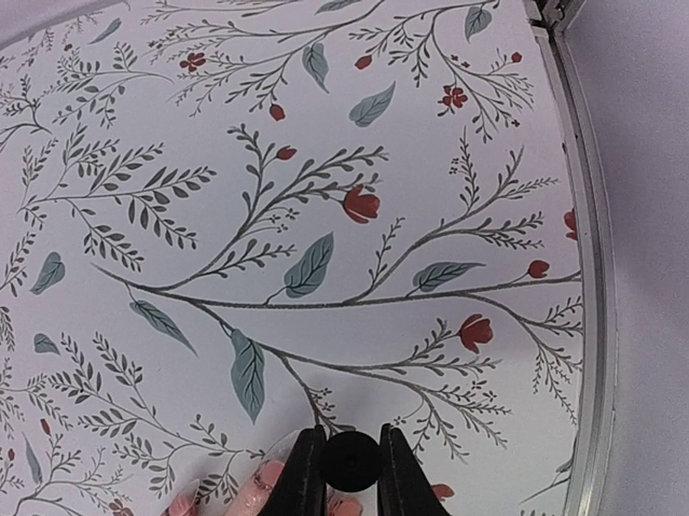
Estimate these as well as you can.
Input: Does the surface at 408,119 lie farther from the camera than the small round black cap seen at 350,462? Reply YES or NO.
Output: YES
Input: In three-dimensional space, how far apart are the surface at 449,494 and the small round black cap seen at 350,462? Answer in inches.
Output: 3.8
Input: How far do you reckon the surface at 655,265 is from the surface at 408,119? Answer in inches.
Output: 6.4
Input: Is it the case that the surface at 655,265 lies farther from the camera than the surface at 449,494? Reply YES or NO.
Output: YES
Input: closer to camera: the surface at 410,116 or the surface at 441,493?
Output: surface at 441,493
Input: Where along the depth axis is the surface at 220,307, counting from the camera? Answer in inches.
Output: 6.0
